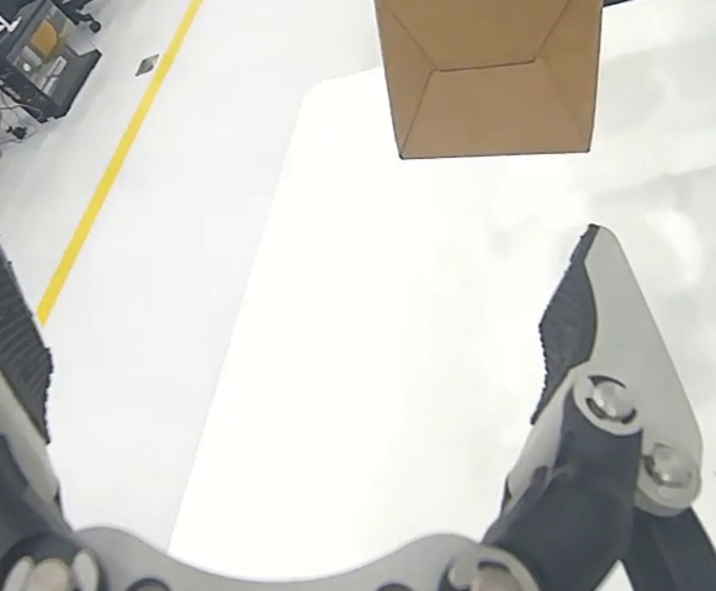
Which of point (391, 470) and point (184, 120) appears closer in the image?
point (391, 470)

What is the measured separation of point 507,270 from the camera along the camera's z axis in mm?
588

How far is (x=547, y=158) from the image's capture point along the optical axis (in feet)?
2.03

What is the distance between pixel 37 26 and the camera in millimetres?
2600

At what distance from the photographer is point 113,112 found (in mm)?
2483

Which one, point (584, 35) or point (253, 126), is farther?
point (253, 126)

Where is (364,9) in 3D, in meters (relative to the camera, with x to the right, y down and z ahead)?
(0.035, -1.020, 2.015)

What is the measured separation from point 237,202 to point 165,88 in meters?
0.93

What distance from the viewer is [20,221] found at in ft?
7.89

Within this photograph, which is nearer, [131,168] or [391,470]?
[391,470]

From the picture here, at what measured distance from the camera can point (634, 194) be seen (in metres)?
0.56

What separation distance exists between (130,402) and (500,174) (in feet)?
4.43

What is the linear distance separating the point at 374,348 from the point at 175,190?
158.5 cm

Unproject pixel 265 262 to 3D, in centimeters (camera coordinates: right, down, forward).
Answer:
(-11.4, -4.0, 73.2)

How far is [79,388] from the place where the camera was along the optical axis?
1.76m

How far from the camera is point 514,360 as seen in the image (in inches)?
21.70

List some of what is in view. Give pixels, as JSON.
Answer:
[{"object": "carton", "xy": [494, 45]}]

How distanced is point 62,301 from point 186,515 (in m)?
1.64
